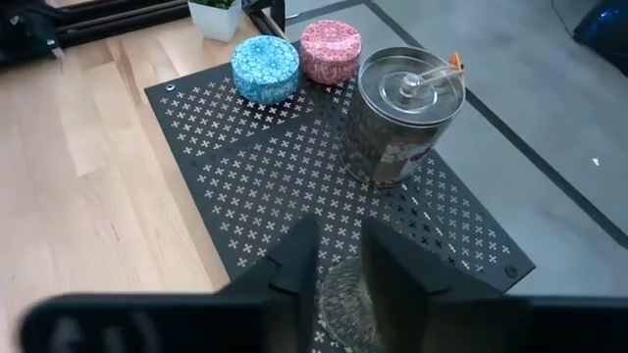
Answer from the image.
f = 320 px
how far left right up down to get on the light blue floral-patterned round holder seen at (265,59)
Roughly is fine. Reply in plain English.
5 cm to the left and 5 cm up.

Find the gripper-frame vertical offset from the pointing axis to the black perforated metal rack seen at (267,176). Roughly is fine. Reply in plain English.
The TCP, moving up or down in the gripper's frame to center on the black perforated metal rack seen at (267,176), needs to go 4 cm down.

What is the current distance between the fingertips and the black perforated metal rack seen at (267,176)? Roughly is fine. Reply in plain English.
Estimated at 17 cm.

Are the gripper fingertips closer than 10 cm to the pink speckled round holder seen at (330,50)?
no

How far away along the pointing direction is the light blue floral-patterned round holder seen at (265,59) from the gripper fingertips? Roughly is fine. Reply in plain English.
The light blue floral-patterned round holder seen at (265,59) is 21 cm ahead.

